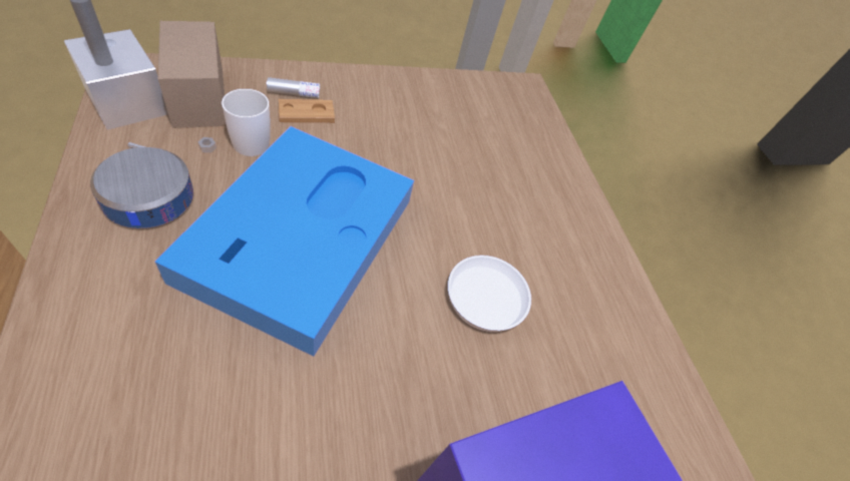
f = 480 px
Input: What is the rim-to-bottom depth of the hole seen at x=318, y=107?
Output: about 6 mm
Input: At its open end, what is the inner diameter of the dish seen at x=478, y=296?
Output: about 82 mm
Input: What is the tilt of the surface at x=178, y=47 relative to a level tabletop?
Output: about 0 degrees
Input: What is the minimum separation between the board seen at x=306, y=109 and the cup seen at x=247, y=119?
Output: about 29 mm
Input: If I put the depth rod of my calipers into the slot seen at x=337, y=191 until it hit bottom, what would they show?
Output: about 10 mm
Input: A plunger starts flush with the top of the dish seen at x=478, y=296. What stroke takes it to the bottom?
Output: about 12 mm
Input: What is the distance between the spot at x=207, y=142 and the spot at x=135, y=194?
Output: about 122 mm
